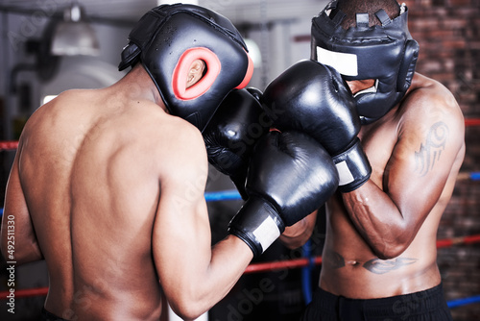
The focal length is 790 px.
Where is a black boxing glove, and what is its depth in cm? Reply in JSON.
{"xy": [321, 115], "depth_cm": 160.5}
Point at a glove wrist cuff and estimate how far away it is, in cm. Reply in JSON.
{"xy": [256, 225], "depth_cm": 150.6}
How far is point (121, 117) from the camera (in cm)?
144.8
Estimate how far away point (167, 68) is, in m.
1.481
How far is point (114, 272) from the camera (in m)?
1.435
